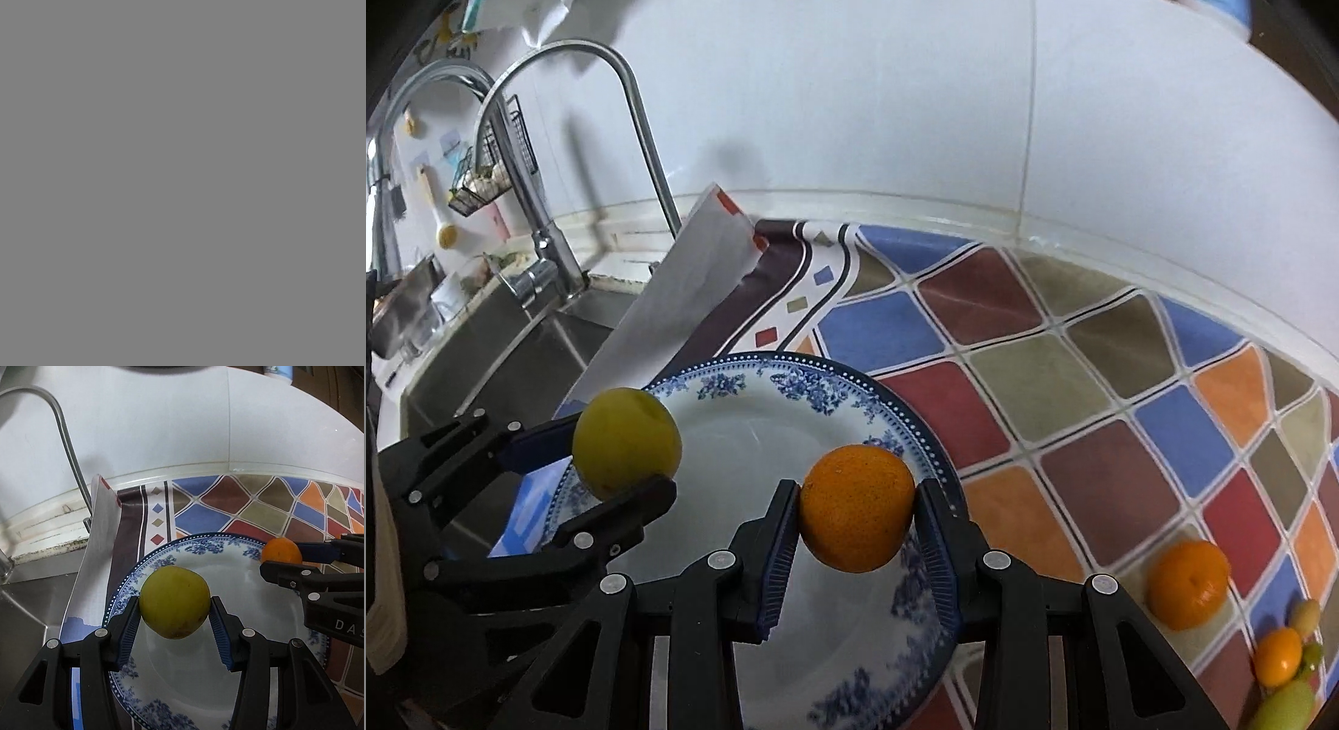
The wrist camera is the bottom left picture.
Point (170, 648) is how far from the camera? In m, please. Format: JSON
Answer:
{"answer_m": 0.13}
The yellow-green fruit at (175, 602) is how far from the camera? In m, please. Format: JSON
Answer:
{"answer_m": 0.09}
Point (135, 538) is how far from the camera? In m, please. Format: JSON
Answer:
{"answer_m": 0.23}
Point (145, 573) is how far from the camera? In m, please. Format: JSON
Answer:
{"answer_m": 0.17}
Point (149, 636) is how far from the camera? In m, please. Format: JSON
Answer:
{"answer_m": 0.13}
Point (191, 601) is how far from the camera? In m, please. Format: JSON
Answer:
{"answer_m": 0.10}
